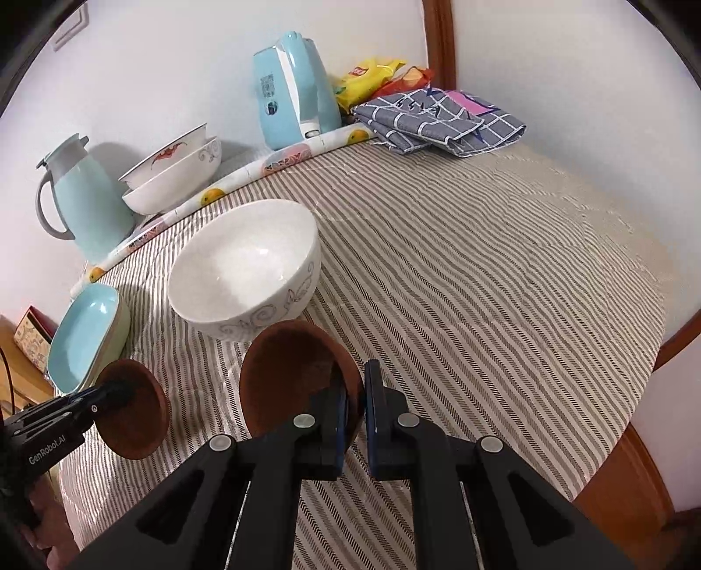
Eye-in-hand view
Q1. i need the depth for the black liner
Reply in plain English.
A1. I can't tell, because I don't see any black liner.

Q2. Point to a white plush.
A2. I don't see the white plush anywhere in the frame.

Q3. Estimate depth: the folded checked cloth. Reply in plain English.
A3. Around 0.349 m.

